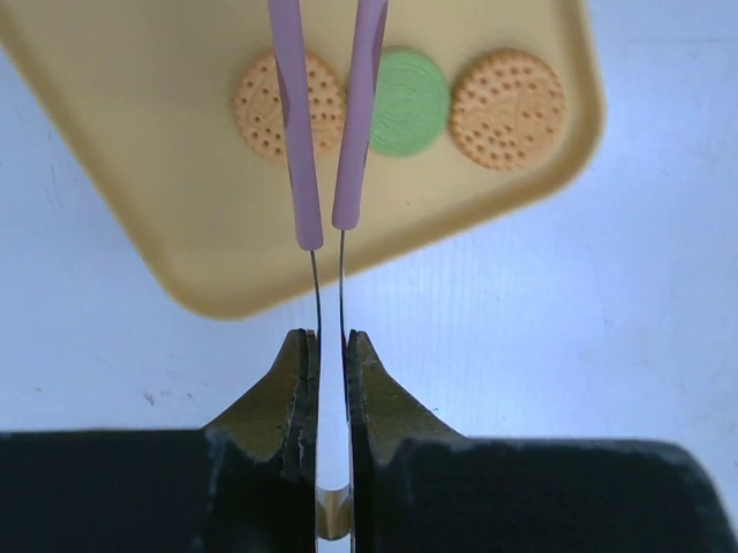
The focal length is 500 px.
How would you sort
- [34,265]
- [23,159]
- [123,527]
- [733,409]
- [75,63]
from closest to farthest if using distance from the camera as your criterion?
[123,527]
[75,63]
[23,159]
[34,265]
[733,409]

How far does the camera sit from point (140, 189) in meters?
0.236

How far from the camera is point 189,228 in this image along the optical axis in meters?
0.246

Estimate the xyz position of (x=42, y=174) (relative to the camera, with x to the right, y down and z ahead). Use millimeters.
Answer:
(-160, -50, 235)

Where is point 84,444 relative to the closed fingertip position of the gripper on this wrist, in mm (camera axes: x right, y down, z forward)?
(-10, -8, -117)

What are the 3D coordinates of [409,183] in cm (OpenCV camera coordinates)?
(1.9, -4.4, 24.1)

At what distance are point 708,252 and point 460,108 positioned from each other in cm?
15.7

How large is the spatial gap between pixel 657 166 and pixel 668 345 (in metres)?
0.107

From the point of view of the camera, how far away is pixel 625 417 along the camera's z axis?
31.4 centimetres

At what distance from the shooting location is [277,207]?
0.800 feet

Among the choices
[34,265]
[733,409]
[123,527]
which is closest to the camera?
[123,527]

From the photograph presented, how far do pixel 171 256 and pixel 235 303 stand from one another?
1.62 inches

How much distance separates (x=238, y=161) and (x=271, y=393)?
164mm

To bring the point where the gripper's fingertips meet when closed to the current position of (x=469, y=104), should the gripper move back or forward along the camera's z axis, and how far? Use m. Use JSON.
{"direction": "forward", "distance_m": 0.067}

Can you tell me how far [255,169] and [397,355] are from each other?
130 mm

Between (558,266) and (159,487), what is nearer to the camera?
(159,487)

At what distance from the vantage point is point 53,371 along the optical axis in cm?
28.6

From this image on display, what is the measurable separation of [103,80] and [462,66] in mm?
158

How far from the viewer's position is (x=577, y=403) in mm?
308

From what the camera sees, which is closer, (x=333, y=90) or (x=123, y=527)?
(x=123, y=527)

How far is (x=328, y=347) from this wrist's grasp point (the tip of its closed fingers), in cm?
2.4

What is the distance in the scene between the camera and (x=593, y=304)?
0.911 feet

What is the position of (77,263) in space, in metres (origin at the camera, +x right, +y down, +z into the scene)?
(-0.155, -0.007, 0.256)

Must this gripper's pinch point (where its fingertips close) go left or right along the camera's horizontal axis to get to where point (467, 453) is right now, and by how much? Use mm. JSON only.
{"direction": "right", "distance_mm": 16}

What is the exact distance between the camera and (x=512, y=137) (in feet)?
0.730

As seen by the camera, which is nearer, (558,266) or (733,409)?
(558,266)

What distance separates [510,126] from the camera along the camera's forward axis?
22.1 cm
